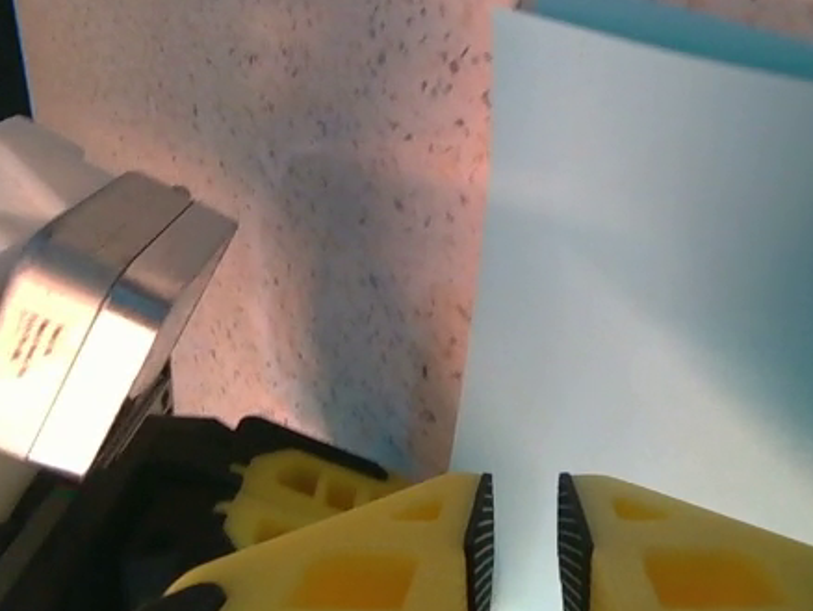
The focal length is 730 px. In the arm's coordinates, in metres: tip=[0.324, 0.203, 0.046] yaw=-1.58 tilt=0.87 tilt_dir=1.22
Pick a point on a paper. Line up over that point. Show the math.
Paper: at (774, 303)
Where the gripper would land: (704, 415)
Error right in the picture ≈ 0.012 m
Error up in the picture ≈ 0.022 m
Picture right, in the arm's axes = (cos(yaw), sin(yaw)) = (cos(-1.58), sin(-1.58)) = (-0.009, -1.000)
Picture up, in the arm's axes = (-sin(yaw), cos(yaw)) = (1.000, -0.009)
Move = error right * picture right + error up * picture up = 0.012 * (-0.009, -1.000) + 0.022 * (1.000, -0.009) = (0.022, -0.012) m
New position = tip + move = (0.324, 0.203) + (0.022, -0.012) = (0.346, 0.191) m
Length of the move = sqrt(0.022^2 + (-0.012)^2) = 0.025 m
Lined up already (within 0.02 m)? 0.025 >= 0.02, so no
